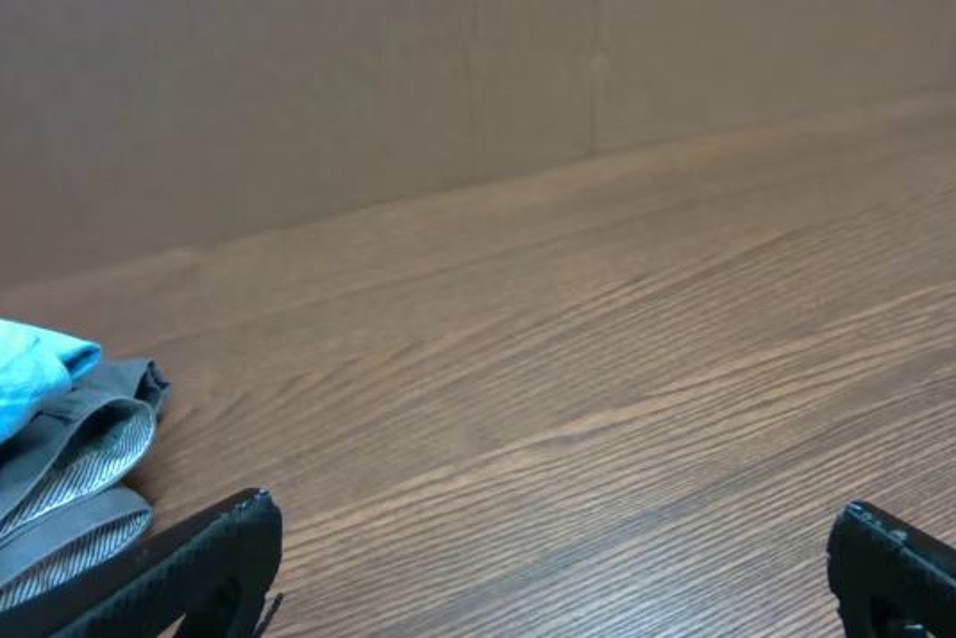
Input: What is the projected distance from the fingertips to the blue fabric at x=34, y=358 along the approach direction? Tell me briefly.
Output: 139 mm more.
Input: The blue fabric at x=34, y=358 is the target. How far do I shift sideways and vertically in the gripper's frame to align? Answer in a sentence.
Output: It's 222 mm to the left and 50 mm down in the gripper's frame.
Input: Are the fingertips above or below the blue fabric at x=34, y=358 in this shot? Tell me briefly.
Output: The fingertips appear below the blue fabric at x=34, y=358 in the shot.
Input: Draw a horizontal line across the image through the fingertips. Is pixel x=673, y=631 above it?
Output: No.
